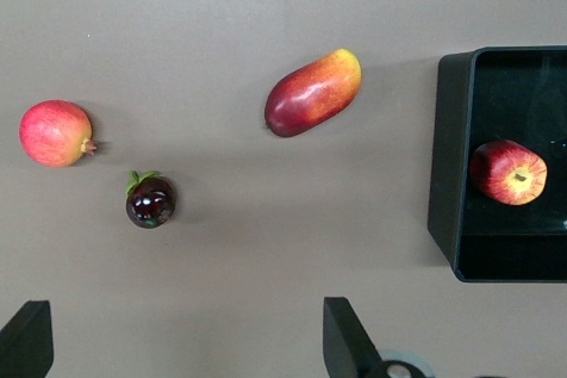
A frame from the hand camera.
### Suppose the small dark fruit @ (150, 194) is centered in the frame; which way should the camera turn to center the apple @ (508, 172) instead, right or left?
Right

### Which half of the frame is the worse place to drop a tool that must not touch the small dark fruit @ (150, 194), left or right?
Left

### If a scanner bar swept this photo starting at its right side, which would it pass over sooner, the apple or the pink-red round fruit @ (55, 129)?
The apple

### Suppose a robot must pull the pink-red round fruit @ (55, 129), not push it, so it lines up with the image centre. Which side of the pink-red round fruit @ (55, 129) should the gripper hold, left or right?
Right

